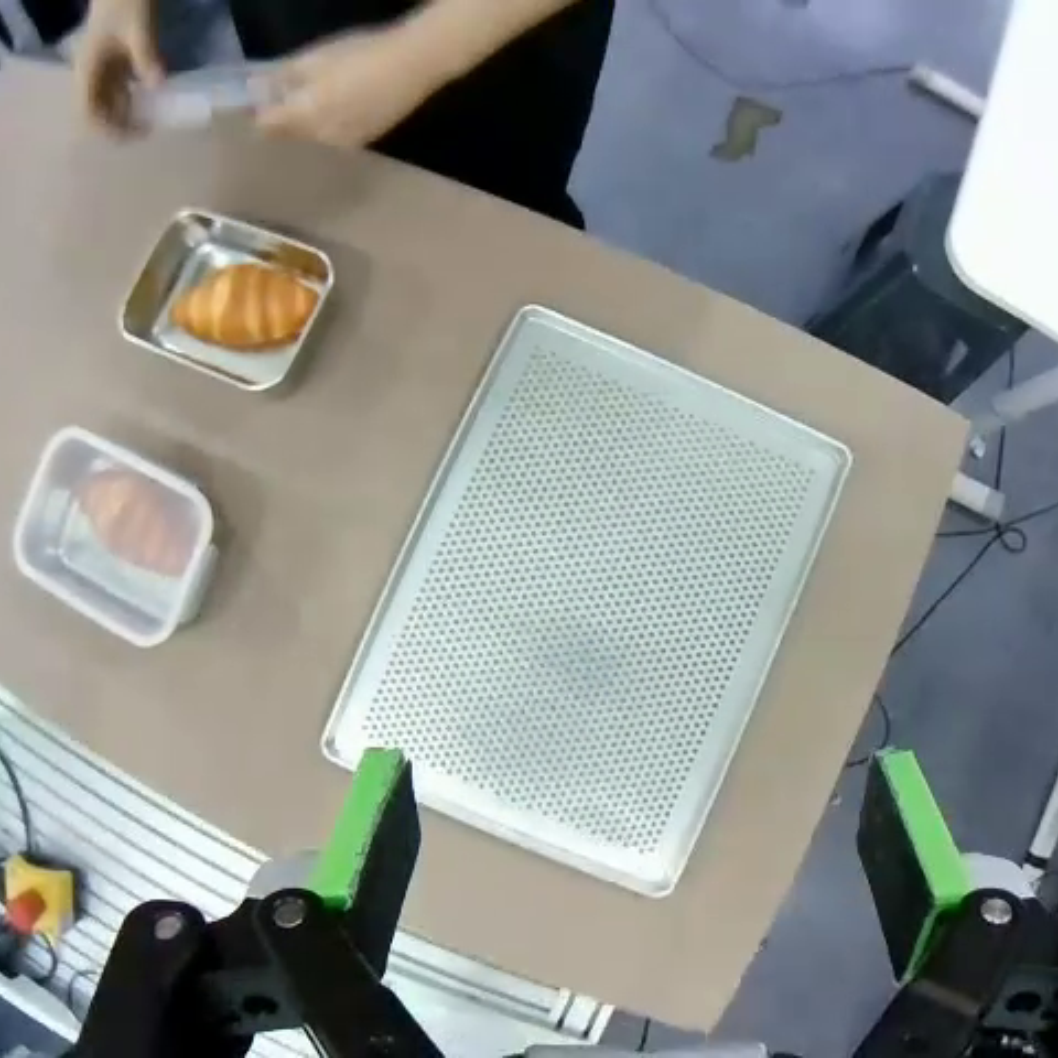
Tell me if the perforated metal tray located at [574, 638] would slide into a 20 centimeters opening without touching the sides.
nope
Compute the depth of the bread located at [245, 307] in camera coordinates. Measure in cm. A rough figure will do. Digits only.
58
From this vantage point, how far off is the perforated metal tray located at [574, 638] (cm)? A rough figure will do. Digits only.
63
